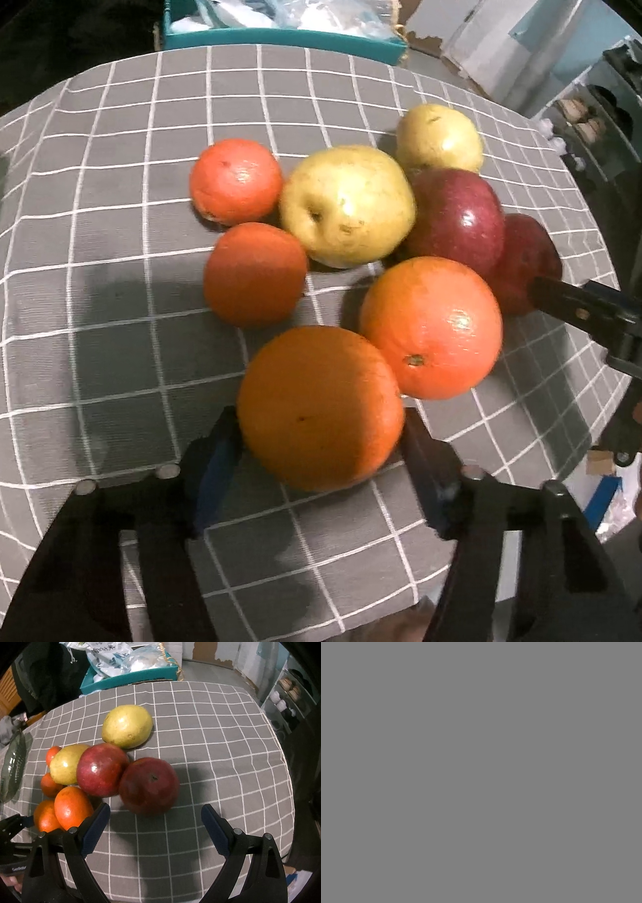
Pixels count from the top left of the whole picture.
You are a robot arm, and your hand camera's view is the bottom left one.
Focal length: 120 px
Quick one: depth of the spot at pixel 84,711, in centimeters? 22.8 cm
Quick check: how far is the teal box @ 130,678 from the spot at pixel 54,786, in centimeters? 37.9 cm
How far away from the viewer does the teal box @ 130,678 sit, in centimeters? 31.7 cm
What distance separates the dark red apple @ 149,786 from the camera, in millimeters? 120 mm
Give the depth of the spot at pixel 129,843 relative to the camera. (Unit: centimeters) 14.5 cm
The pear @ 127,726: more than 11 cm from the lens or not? Yes
